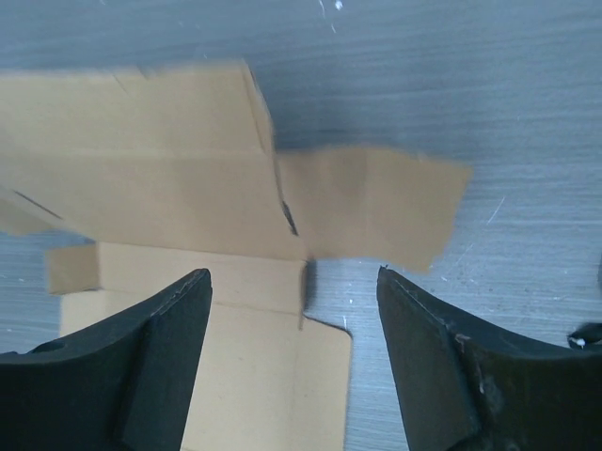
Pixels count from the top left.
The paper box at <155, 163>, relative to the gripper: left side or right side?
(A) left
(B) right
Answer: A
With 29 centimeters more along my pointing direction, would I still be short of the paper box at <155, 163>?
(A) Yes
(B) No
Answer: B
